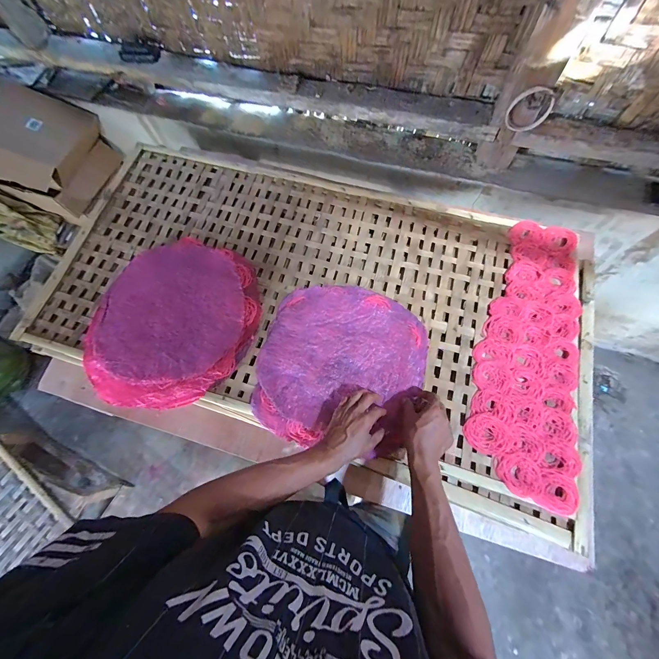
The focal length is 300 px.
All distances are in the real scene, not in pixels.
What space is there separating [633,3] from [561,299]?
51.6 centimetres

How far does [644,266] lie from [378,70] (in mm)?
921

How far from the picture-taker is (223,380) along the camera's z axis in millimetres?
627

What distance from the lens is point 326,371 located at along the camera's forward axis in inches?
25.02

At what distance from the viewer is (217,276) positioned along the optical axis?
69.2 centimetres

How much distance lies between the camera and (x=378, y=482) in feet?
1.927

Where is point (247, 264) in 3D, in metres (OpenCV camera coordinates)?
(-0.199, -0.156, 0.727)

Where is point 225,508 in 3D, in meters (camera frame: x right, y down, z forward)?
(-0.133, 0.228, 0.382)

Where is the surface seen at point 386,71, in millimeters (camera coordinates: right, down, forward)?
(139, -626, 729)

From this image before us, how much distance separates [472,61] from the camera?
2.174ft

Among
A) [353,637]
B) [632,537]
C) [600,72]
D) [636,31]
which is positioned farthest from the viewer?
[632,537]

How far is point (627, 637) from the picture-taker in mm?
958

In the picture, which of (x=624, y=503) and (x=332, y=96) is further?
(x=624, y=503)

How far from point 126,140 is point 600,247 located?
1.467 m

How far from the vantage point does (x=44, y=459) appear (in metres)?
1.219

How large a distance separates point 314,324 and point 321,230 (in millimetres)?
252

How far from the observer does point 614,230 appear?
0.804 metres

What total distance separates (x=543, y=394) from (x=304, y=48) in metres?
0.943

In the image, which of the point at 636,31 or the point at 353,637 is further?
the point at 636,31

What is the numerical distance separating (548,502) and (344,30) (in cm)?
104.1

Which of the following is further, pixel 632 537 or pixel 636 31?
pixel 632 537

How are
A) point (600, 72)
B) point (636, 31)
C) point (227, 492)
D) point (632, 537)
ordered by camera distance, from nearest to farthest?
point (227, 492)
point (636, 31)
point (600, 72)
point (632, 537)

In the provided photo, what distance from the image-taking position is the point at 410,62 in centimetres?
69.4
